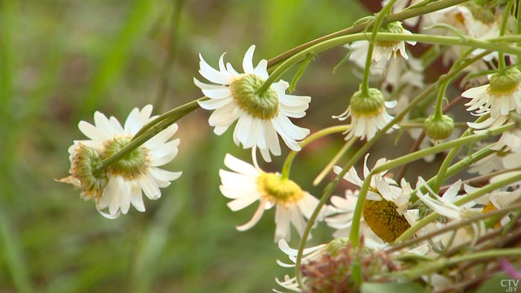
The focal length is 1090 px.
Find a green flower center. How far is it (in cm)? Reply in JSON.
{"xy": [87, 173], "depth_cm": 32.7}
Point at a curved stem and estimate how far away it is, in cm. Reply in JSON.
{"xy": [362, 152], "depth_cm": 30.3}
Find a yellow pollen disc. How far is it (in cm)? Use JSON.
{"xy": [384, 219], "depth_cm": 32.6}
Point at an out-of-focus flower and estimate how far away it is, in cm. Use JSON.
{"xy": [124, 169], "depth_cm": 33.3}
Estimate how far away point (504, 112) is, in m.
0.31
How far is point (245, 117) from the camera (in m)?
0.32
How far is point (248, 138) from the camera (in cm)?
31.8
